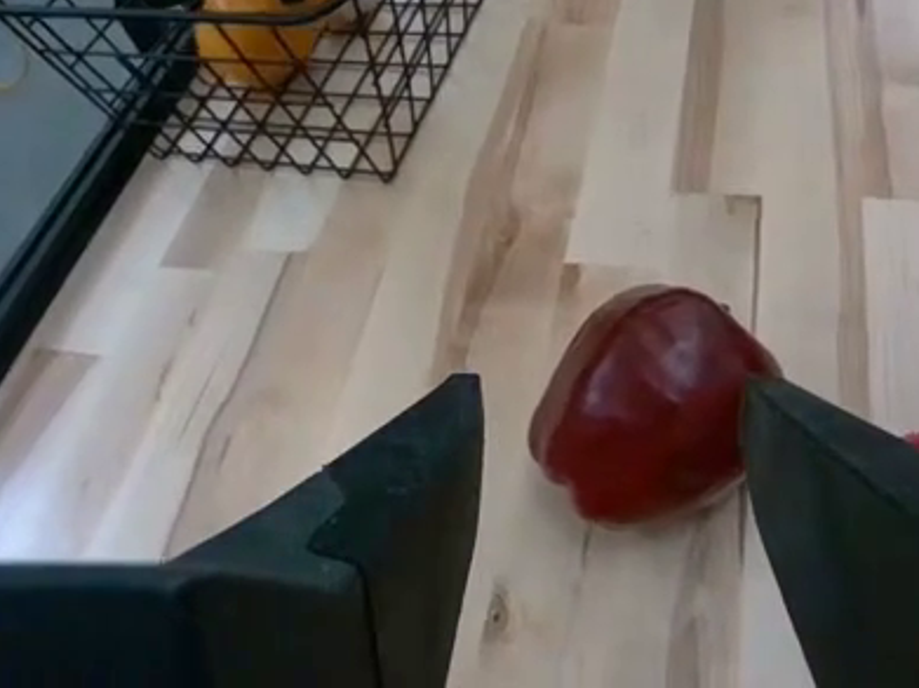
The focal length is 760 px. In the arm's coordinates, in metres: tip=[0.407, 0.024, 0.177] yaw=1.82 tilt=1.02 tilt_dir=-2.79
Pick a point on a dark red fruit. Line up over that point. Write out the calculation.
Dark red fruit: pixel (649, 402)
Going straight down, the gripper lands at: (669, 662)
Offset right in the picture ~ 0.003 m
Offset up in the picture ~ 0.059 m
Picture right, in the arm's axes = (cos(yaw), sin(yaw)) = (cos(1.82), sin(1.82)) = (-0.247, 0.969)
Picture up, in the arm's axes = (-sin(yaw), cos(yaw)) = (-0.969, -0.247)
Move = offset right * picture right + offset up * picture up = 0.003 * (-0.247, 0.969) + 0.059 * (-0.969, -0.247) = (-0.058, -0.012) m
New position = tip + move = (0.407, 0.024) + (-0.058, -0.012) = (0.349, 0.012) m
Length of the move = sqrt((-0.058)**2 + (-0.012)**2) = 0.059 m
Lined up already (within 0.02 m)? 0.059 >= 0.02, so no
